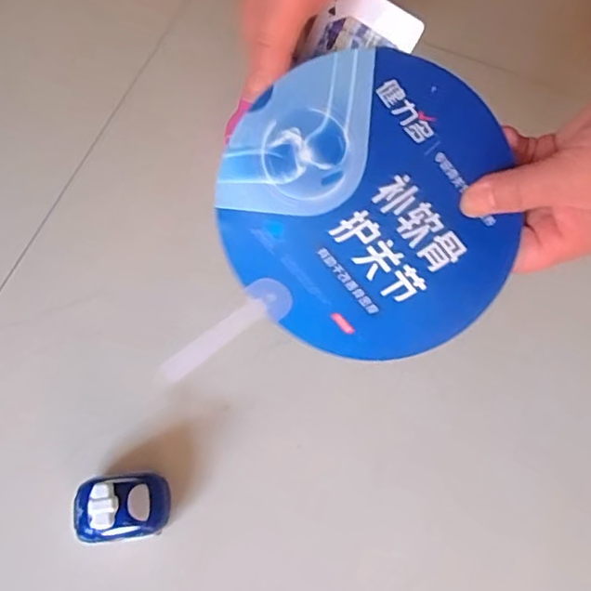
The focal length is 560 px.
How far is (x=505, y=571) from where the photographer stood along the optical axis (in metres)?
0.55

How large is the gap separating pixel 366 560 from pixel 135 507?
0.22 meters

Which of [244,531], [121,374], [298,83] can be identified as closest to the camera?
[298,83]

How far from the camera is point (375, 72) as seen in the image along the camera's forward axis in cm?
29.7

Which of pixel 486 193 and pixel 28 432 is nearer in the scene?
pixel 486 193

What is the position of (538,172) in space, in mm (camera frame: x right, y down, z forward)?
(124, -63, 288)

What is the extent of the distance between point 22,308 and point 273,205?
15.19 inches

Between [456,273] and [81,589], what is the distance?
1.532 ft

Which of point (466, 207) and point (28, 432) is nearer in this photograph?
point (466, 207)

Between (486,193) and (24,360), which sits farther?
(24,360)

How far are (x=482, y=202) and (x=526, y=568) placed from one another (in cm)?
43.5

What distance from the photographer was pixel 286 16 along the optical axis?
0.27m

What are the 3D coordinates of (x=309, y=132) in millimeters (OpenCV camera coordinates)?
(8, -86, 298)

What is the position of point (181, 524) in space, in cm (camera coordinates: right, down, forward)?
(-10.4, 20.9, 51.4)

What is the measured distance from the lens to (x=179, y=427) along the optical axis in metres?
0.54

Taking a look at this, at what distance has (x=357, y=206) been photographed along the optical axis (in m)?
0.31

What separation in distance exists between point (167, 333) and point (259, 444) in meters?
0.15

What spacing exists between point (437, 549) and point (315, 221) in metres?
0.39

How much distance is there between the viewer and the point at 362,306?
327 millimetres

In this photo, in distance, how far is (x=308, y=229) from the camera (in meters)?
0.31

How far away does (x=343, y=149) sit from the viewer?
301mm

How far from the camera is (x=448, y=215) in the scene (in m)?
0.32

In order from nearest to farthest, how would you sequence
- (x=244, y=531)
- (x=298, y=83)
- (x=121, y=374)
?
(x=298, y=83) → (x=244, y=531) → (x=121, y=374)
